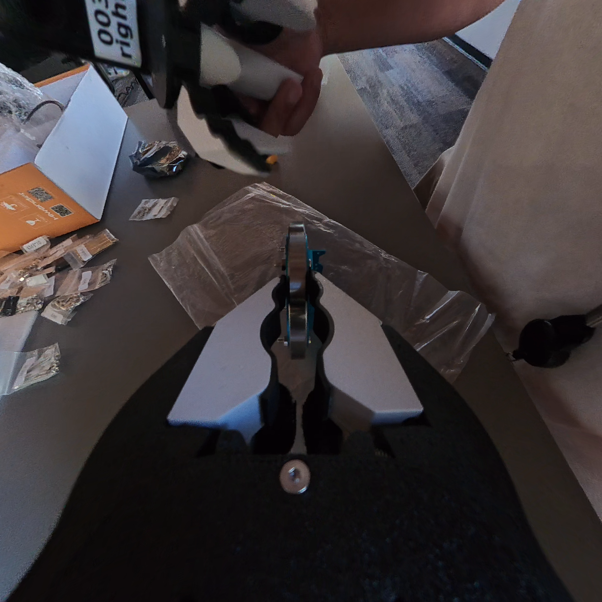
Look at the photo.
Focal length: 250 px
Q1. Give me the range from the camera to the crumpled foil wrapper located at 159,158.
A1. 37.3 cm

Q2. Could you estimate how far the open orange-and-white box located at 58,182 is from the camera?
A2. 30.2 cm

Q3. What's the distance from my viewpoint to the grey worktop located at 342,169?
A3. 31.1 cm

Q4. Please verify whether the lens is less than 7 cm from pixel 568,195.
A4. no

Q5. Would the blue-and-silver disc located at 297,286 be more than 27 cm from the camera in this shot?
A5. no

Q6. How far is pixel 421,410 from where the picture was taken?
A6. 6.6 cm

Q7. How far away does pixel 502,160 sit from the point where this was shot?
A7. 17.0 cm

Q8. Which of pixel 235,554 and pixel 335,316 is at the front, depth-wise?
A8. pixel 235,554

